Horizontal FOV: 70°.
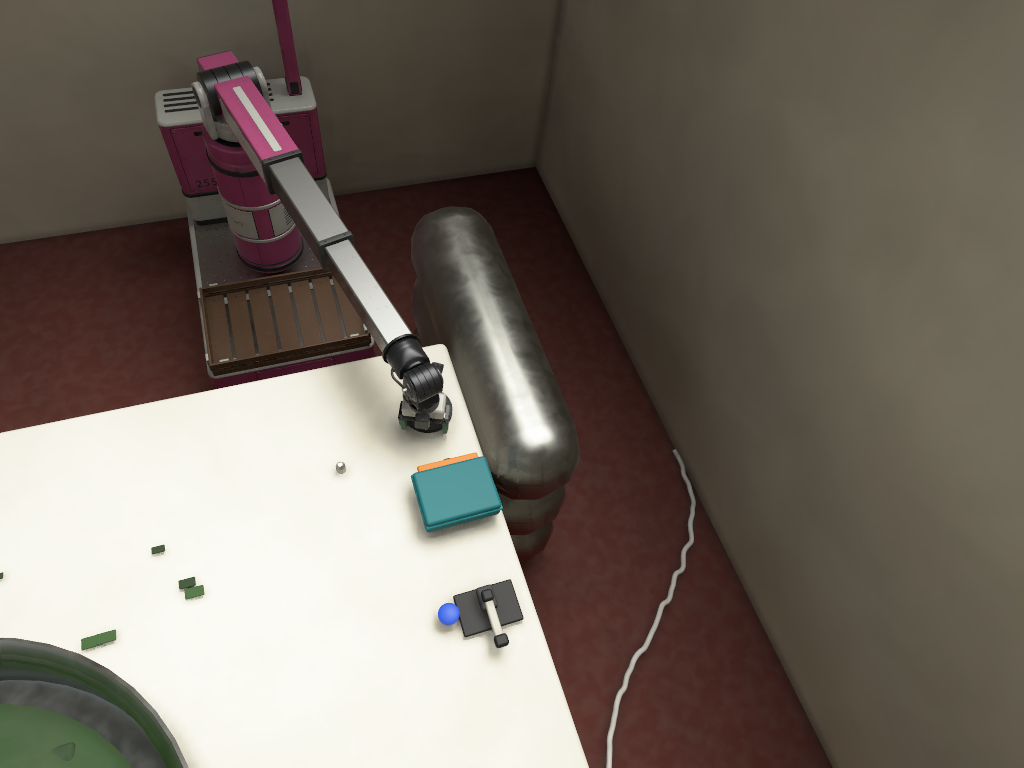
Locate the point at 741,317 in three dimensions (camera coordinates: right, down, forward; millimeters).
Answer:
(648, -188, 2052)

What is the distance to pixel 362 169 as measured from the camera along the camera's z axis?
3090 mm

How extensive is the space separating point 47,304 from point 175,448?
1.486m

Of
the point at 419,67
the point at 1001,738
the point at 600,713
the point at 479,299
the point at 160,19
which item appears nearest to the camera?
the point at 1001,738

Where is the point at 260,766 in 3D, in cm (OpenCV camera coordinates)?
(-46.1, 70.1, 133.1)

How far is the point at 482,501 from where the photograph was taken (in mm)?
1580

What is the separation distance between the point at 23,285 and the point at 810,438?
2799 millimetres

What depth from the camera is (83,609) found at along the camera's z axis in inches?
57.07

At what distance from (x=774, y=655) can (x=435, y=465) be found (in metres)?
1.345

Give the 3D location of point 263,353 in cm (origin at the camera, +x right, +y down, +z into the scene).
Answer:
(-80.8, -9.9, 236.3)

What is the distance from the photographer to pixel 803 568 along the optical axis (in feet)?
6.637

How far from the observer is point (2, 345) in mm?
2588

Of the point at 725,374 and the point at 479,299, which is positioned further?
the point at 725,374

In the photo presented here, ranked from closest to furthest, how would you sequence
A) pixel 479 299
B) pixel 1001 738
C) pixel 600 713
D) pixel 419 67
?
pixel 1001 738 < pixel 479 299 < pixel 600 713 < pixel 419 67

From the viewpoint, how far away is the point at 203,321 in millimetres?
2357

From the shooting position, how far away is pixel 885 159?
1.454 m

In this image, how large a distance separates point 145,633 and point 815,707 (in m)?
1.801

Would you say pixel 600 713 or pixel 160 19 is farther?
pixel 160 19

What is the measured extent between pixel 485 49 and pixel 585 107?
459 mm

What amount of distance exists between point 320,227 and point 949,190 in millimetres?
1325

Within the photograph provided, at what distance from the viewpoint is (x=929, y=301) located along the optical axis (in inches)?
56.12

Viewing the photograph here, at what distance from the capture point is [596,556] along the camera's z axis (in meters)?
2.374

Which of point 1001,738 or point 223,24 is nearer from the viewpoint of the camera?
point 1001,738
